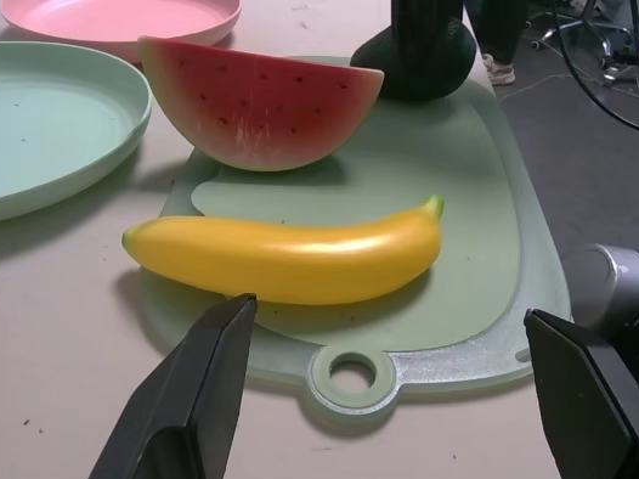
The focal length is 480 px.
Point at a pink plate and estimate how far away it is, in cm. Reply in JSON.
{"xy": [103, 24], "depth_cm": 41.2}
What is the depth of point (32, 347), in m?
0.206
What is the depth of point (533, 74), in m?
2.198
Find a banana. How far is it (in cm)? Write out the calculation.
Location: (287, 264)
Endpoints: (145, 268), (440, 245)
Size in the image = sqrt((440 - 145)**2 + (268 - 245)**2) = 296 px
Real size ~ 13.0 cm
Depth = focal length * real size / size in the image = 480 * 13.0 / 296 = 21.1 cm
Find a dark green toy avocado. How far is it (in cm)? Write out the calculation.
Location: (425, 54)
Endpoints: (387, 28), (462, 82)
Size in the image = sqrt((462 - 387)**2 + (82 - 28)**2) = 92 px
Real size ~ 6.5 cm
Depth = focal length * real size / size in the image = 480 * 6.5 / 92 = 33.9 cm
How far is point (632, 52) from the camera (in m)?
2.226
